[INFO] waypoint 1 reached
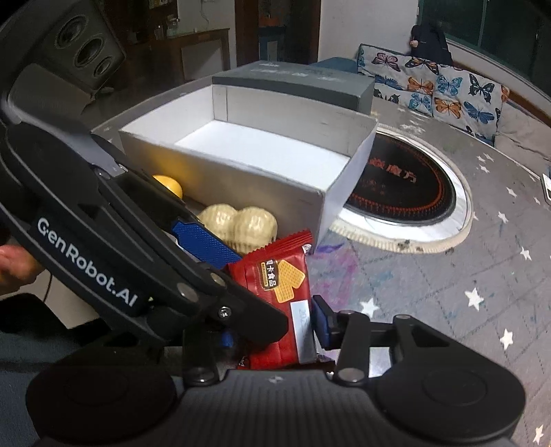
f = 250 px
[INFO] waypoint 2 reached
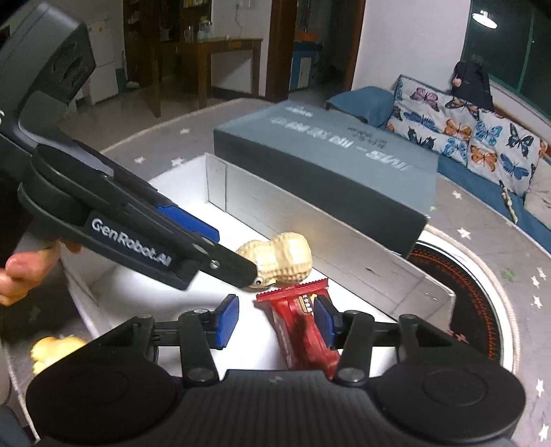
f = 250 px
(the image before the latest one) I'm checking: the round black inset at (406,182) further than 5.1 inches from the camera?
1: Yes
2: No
1: Yes
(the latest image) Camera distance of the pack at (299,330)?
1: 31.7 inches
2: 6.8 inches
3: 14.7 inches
2: 6.8 inches
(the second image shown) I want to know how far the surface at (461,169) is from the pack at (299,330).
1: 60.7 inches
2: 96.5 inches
1: 60.7 inches
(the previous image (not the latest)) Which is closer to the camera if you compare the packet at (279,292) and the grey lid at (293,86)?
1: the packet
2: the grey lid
1: the packet
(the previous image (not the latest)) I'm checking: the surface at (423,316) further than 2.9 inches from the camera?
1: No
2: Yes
2: Yes
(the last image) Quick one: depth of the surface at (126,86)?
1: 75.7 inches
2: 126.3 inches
2: 126.3 inches
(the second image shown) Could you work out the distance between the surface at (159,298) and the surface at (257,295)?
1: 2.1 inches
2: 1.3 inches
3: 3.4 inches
3: 3.4 inches
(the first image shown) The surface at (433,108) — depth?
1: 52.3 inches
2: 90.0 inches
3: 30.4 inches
1: 52.3 inches
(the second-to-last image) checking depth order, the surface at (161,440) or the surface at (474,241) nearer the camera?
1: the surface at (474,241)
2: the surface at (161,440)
2: the surface at (161,440)
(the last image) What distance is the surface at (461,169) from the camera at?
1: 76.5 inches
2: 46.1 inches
2: 46.1 inches
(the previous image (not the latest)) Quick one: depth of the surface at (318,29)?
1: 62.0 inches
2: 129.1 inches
1: 62.0 inches
